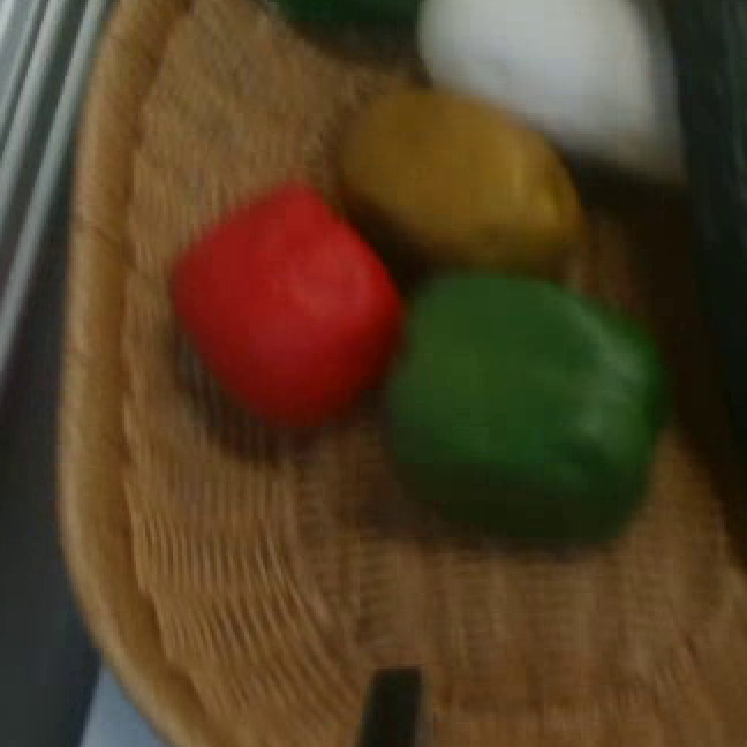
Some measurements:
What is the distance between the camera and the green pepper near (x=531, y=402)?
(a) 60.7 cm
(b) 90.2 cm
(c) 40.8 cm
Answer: c
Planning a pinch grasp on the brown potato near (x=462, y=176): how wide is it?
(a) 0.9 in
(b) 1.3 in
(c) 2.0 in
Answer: c
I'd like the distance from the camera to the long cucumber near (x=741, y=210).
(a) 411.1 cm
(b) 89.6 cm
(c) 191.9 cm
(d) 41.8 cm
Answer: d
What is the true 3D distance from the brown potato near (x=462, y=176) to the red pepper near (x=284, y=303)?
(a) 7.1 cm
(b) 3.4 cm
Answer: a
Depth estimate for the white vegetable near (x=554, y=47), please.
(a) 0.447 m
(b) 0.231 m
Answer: a
